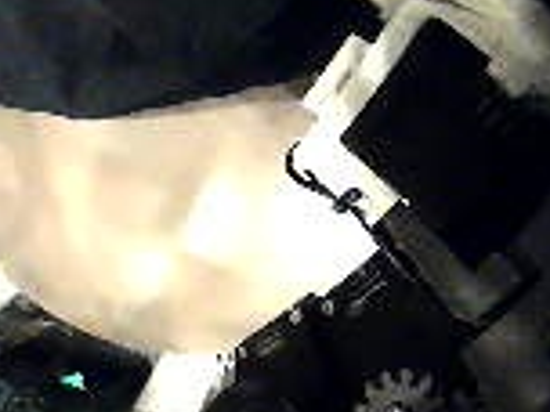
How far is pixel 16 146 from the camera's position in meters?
0.197

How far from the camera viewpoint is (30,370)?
38.3 centimetres

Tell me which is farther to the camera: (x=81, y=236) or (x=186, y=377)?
(x=186, y=377)

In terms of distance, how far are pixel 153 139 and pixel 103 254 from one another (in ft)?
0.502

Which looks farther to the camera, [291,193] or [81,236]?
[81,236]

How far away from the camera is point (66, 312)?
0.332 metres

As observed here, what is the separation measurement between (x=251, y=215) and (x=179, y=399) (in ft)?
1.099

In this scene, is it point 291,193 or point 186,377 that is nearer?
point 291,193

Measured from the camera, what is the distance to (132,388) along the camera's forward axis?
0.442 m

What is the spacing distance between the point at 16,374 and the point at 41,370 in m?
0.057

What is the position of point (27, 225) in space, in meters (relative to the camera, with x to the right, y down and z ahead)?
(-0.303, 0.039, 0.254)

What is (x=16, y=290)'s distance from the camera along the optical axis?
0.428 metres

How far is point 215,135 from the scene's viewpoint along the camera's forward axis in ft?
0.571

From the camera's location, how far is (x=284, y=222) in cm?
20.1

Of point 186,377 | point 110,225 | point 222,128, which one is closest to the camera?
point 222,128

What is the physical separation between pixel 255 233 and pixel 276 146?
0.070 m

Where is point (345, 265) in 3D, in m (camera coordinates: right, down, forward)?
(0.055, 0.046, 0.214)

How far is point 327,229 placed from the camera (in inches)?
7.86

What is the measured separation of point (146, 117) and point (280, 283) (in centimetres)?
17.0

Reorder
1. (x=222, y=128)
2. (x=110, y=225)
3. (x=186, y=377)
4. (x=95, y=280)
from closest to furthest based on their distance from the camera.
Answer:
(x=222, y=128) → (x=110, y=225) → (x=95, y=280) → (x=186, y=377)

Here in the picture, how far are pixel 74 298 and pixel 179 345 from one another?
0.161m

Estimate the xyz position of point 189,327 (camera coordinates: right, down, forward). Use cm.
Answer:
(-8.6, 13.5, 28.0)

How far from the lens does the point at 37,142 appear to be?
0.632 feet
